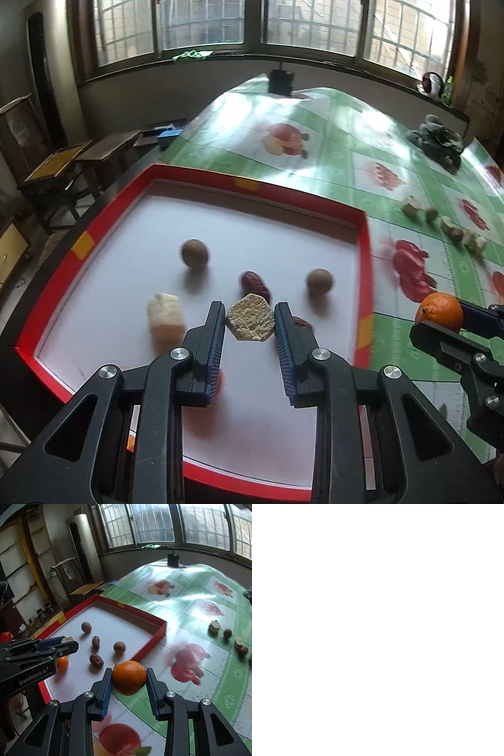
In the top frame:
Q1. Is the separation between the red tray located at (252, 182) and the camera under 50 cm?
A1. yes

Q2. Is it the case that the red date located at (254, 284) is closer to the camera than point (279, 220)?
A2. yes

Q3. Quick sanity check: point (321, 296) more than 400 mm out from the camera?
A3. no

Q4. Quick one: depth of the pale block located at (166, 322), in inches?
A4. 5.8 in

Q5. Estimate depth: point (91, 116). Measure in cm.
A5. 132.3 cm

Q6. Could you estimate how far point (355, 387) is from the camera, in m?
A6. 0.064 m

